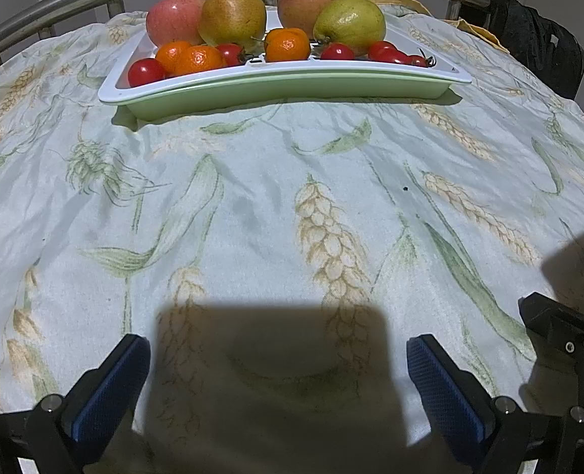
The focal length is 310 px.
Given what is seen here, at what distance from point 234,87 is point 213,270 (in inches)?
5.16

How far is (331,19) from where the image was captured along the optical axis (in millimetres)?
237

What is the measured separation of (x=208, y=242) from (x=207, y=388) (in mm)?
62

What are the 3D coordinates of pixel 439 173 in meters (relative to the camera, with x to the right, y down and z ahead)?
(0.091, -0.040, 0.174)

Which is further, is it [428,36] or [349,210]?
[428,36]

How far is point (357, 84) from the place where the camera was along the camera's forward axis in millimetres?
211

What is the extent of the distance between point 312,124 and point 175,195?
0.101 meters

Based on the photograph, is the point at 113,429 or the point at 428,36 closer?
the point at 113,429

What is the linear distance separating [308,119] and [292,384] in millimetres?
165

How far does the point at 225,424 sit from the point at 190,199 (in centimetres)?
10.3

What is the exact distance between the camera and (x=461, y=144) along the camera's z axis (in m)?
0.201

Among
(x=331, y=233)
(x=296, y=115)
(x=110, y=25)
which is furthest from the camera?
(x=110, y=25)

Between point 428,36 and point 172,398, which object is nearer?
point 172,398

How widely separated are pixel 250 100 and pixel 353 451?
21.4 cm

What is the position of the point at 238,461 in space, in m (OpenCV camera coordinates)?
(-0.016, 0.069, 0.077)

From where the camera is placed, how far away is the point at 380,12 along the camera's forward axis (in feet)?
0.796

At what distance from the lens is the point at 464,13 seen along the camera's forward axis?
549 millimetres

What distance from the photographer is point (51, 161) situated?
0.166 meters

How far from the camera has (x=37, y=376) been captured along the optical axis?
8.2cm

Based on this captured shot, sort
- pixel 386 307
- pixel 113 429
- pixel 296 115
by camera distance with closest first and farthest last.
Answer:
pixel 113 429 → pixel 386 307 → pixel 296 115

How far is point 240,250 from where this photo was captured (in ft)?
0.416

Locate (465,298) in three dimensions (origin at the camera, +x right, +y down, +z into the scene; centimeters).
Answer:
(7.7, 2.6, 12.0)

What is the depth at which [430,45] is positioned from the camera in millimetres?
358
